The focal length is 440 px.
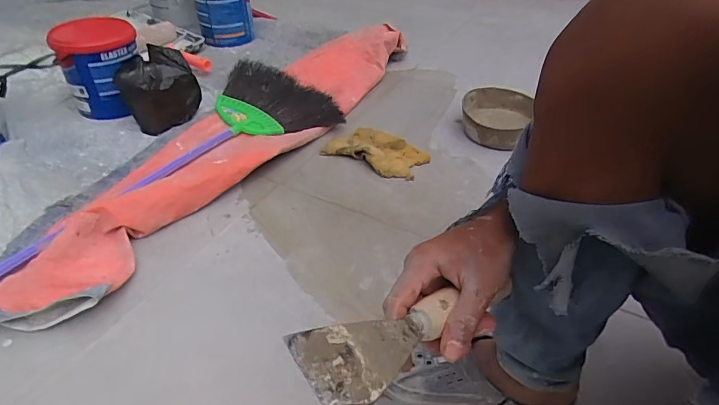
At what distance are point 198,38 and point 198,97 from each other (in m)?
0.420

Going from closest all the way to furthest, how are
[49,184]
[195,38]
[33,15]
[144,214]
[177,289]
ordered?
[177,289] < [144,214] < [49,184] < [195,38] < [33,15]

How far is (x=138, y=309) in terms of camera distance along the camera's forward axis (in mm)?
643

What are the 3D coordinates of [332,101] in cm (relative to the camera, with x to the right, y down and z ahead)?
(-6.5, -24.3, 106.1)

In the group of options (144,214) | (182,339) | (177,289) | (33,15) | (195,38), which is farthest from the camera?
(33,15)

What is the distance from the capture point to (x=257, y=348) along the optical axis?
609 mm

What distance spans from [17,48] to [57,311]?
1.114m

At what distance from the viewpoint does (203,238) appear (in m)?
0.765

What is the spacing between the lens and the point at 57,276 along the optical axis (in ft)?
2.174

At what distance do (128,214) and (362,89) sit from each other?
69.6 centimetres

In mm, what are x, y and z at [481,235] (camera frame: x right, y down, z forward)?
(100, 27, 363)

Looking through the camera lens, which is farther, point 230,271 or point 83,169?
point 83,169

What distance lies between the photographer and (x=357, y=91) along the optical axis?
1.195 metres

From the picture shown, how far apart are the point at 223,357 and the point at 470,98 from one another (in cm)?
80.6

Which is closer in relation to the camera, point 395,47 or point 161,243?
point 161,243

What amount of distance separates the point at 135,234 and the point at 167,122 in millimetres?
345

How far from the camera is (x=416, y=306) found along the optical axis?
0.340 meters

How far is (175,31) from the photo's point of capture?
1.349 meters

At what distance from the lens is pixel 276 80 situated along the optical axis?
1.123 m

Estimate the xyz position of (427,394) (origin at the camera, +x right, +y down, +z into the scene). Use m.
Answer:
(0.079, 0.222, 0.514)

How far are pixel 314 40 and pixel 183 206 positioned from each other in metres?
0.866

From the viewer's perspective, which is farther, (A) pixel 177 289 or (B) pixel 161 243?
(B) pixel 161 243

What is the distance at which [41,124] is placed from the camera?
3.324ft
